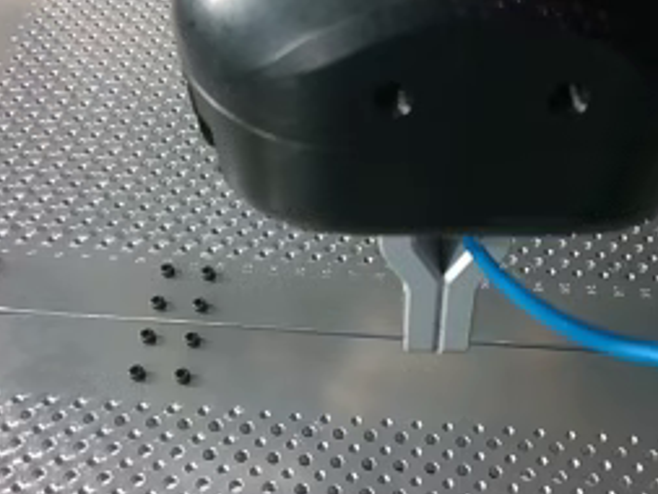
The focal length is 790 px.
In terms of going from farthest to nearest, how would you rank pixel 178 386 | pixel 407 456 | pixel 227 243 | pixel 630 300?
1. pixel 227 243
2. pixel 630 300
3. pixel 178 386
4. pixel 407 456

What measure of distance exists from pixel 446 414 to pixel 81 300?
0.892 feet

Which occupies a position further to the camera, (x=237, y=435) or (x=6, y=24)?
(x=6, y=24)

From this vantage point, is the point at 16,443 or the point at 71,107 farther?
the point at 71,107

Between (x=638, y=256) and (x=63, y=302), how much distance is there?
431 mm

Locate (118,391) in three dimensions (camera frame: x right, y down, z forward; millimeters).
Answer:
(-138, 95, 527)

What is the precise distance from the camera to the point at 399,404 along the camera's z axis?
51.7 centimetres

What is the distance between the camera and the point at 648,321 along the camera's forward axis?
56.0 centimetres

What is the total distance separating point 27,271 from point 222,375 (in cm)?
17.5

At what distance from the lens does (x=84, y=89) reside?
740 mm

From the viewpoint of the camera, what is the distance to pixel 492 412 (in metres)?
0.512

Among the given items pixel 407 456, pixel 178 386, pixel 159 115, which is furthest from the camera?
pixel 159 115

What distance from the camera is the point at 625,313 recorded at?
0.565m

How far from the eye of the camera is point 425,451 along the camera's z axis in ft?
1.619

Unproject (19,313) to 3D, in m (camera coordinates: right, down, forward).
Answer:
(-0.217, 0.047, 0.572)

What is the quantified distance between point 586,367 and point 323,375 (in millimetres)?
182

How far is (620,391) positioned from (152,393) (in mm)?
314

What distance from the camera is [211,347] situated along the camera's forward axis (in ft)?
1.803

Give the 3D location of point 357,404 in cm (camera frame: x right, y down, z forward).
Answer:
(1.9, 10.4, 51.7)

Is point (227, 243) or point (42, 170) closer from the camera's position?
point (227, 243)

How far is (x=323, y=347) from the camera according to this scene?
21.59 inches

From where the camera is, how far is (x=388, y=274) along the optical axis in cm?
59.3
